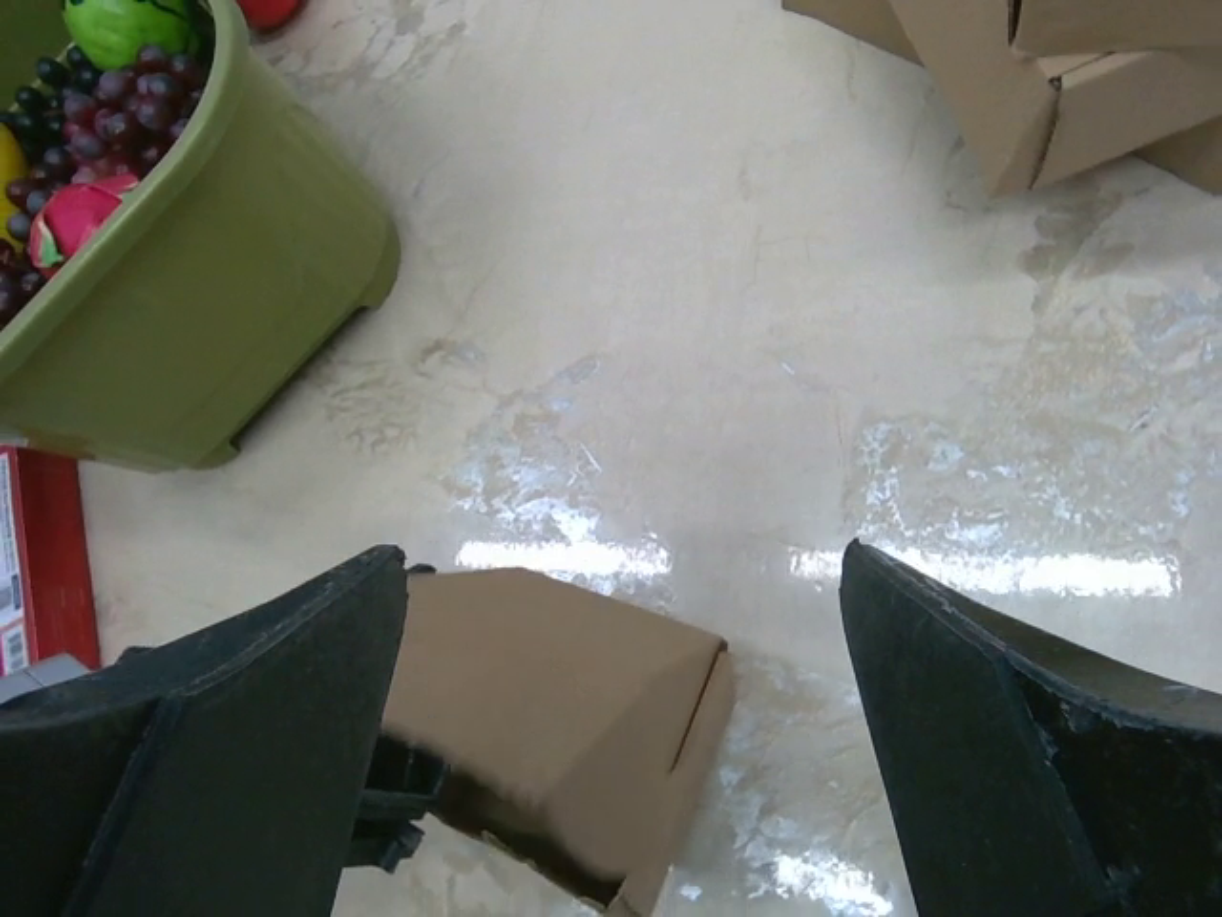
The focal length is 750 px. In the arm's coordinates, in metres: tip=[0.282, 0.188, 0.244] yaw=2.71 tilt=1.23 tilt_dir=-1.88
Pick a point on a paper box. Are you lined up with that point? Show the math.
Paper box: pixel (1083, 37)
Spot straight below the gripper: (790, 655)
Error right in the image ≈ 0.131 m
Error up in the image ≈ 0.182 m
Image right, in the arm's axes = (cos(yaw), sin(yaw)) = (cos(2.71), sin(2.71)) = (-0.908, 0.418)
Image up, in the arm's axes = (-sin(yaw), cos(yaw)) = (-0.418, -0.908)
Move = error right * image right + error up * image up = 0.131 * (-0.908, 0.418) + 0.182 * (-0.418, -0.908) = (-0.195, -0.110) m
Goal = tip + move = (0.282, 0.188) + (-0.195, -0.110) = (0.087, 0.078) m
Length of the move = sqrt((-0.195)^2 + (-0.110)^2) = 0.224 m
Lined up (within 0.02 m)? 0.224 >= 0.02, so no
